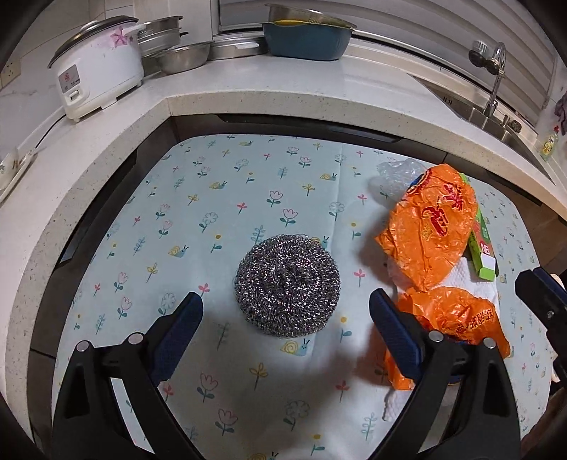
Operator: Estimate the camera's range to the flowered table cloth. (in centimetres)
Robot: about 23.6 cm
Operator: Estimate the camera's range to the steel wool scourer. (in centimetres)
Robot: about 13.5 cm
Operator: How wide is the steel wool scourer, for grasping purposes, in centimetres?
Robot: about 7.2 cm
